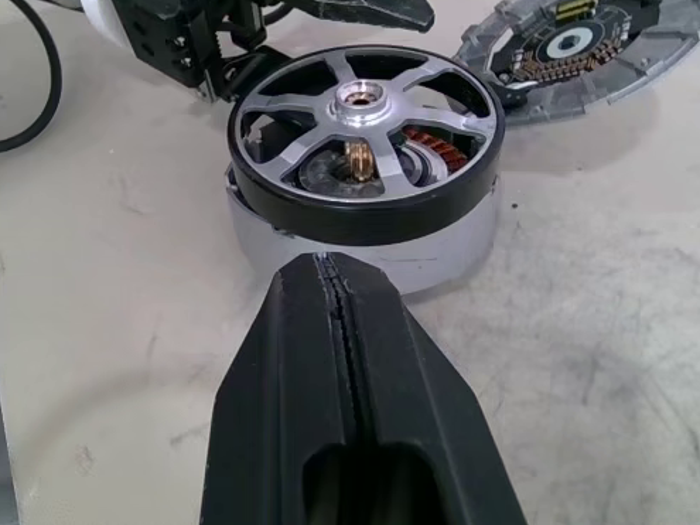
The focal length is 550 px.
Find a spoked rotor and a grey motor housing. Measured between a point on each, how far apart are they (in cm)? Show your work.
Spoked rotor: pixel (362, 143), depth ~ 16.7 cm
Grey motor housing: pixel (391, 259), depth ~ 16.7 cm
Offset across the image ~ 3.6 cm
Depth offset = 16.7 - 16.7 = 0.0 cm
Straight-line distance = sqrt(offset across the image**2 + depth offset**2) = sqrt(3.6**2 + 0.0**2) = 3.6 cm
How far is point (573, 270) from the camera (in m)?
0.193
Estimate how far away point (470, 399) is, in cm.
6.4
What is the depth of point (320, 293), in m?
0.077
